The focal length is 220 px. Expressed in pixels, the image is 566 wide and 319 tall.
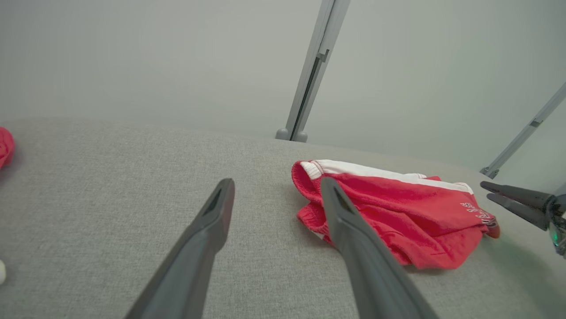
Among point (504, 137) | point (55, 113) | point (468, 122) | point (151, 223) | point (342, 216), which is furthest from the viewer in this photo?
point (504, 137)

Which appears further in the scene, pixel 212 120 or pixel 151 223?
pixel 212 120

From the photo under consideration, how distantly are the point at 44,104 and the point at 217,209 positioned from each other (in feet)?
2.632

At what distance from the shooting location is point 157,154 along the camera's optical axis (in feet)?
0.935

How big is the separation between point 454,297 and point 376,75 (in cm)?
63.8

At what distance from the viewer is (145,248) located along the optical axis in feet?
0.597

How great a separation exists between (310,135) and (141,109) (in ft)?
1.745

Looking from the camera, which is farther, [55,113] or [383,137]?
[383,137]

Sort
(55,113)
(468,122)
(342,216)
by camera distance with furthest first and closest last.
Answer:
(468,122) → (55,113) → (342,216)

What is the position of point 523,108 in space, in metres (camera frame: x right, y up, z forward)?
(1.007, 0.251, 0.854)

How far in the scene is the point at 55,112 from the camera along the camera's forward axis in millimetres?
571

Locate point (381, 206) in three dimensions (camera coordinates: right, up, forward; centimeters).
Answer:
(11.2, -4.3, 24.6)

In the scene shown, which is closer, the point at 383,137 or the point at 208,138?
the point at 208,138

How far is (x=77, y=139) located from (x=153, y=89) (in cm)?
37.1

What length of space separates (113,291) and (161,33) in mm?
578

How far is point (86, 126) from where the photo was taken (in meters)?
0.307

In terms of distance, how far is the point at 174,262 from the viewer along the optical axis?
0.063 meters

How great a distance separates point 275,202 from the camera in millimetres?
263

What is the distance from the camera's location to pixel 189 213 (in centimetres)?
22.0

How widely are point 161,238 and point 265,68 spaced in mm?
546

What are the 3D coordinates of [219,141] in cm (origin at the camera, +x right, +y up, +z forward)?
(-10.5, 4.5, 35.7)

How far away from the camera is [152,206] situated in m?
0.216

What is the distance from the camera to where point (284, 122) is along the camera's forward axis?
72.7 cm
